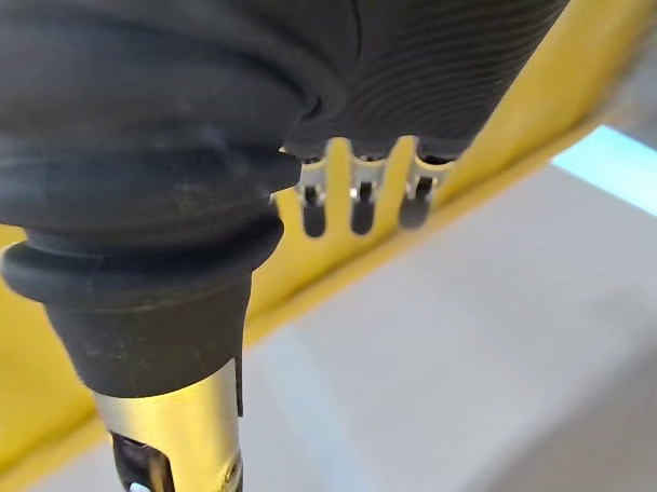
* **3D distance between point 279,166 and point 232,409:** 6.6 cm
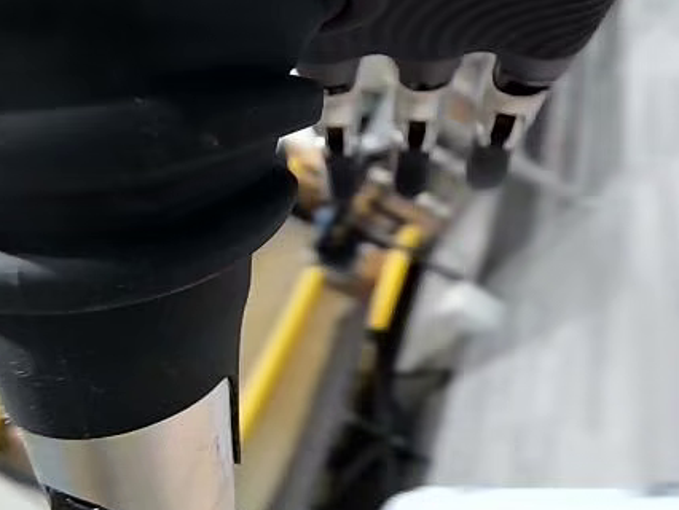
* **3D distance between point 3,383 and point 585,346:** 111.8 cm
